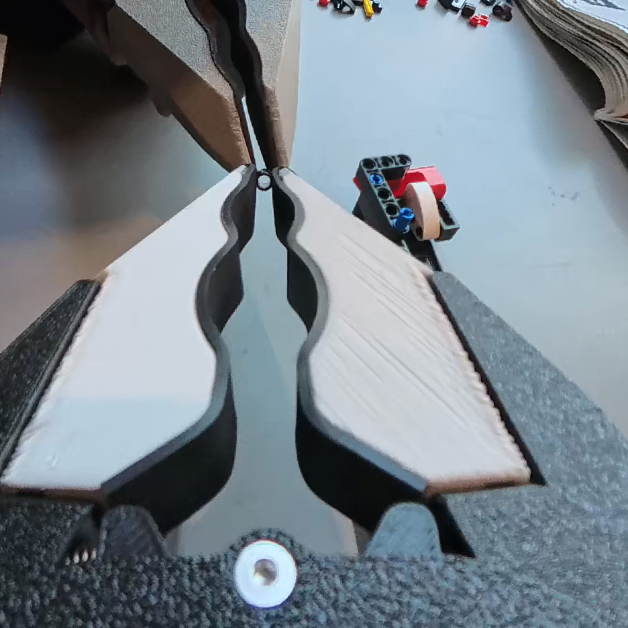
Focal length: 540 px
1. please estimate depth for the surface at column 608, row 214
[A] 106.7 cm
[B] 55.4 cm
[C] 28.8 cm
[C] 28.8 cm
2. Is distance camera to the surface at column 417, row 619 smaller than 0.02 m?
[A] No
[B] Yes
[A] No
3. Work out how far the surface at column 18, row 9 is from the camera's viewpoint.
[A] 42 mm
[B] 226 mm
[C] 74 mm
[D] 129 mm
[B] 226 mm
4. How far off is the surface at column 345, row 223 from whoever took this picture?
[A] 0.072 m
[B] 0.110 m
[B] 0.110 m
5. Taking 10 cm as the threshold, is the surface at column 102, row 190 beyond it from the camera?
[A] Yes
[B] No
[A] Yes
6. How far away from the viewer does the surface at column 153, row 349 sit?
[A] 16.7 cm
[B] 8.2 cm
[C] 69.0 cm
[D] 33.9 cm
[B] 8.2 cm
